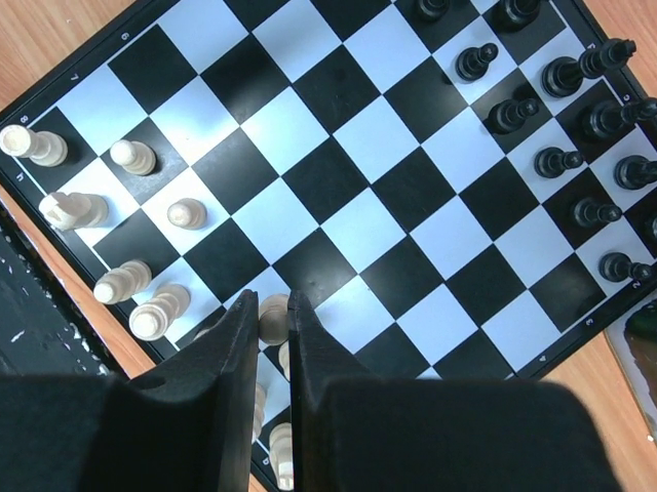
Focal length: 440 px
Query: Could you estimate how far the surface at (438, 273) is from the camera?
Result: 9.1 inches
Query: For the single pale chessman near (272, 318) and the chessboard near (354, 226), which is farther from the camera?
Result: The chessboard
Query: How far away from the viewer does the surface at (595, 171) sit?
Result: 9.3 inches
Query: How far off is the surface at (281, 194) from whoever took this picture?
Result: 8.6 inches
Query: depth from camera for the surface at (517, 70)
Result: 8.9 inches
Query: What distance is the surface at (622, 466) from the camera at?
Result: 10.8 inches
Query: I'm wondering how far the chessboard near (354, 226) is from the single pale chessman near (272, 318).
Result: 3.6 inches
